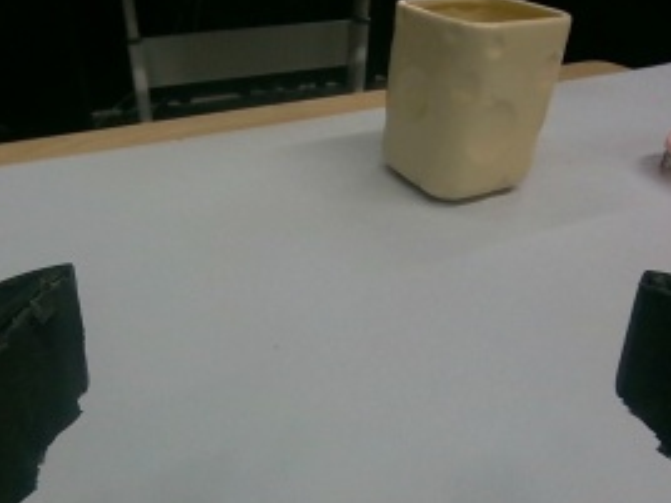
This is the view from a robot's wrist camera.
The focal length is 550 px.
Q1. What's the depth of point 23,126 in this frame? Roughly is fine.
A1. about 161 centimeters

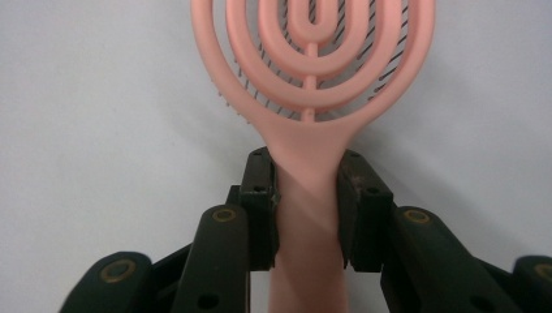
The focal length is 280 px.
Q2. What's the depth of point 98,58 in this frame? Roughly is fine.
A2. about 13 centimeters

